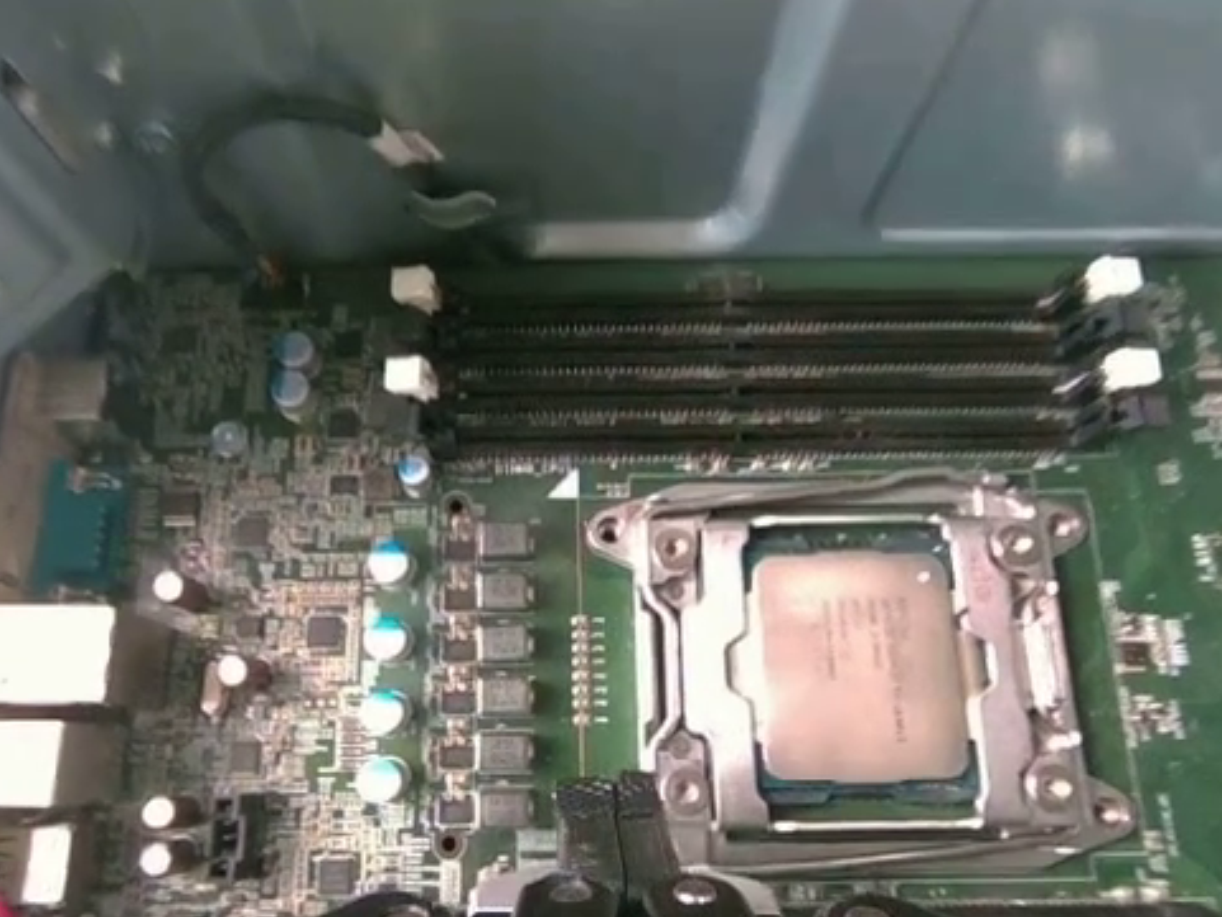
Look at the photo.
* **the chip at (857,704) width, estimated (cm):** 4
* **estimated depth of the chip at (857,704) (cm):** 19
